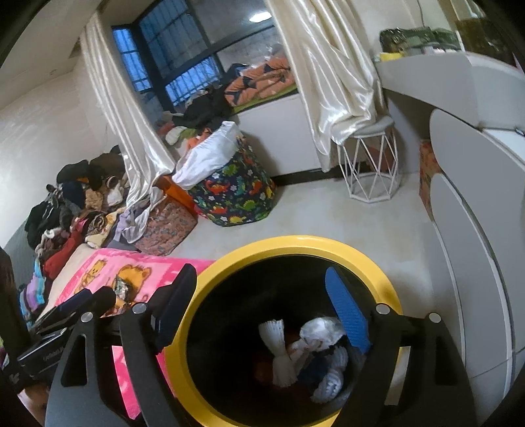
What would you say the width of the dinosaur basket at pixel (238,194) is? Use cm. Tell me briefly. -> Just about 49.5 cm.
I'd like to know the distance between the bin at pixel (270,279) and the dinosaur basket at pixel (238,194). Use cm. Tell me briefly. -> Close to 91.8 cm.
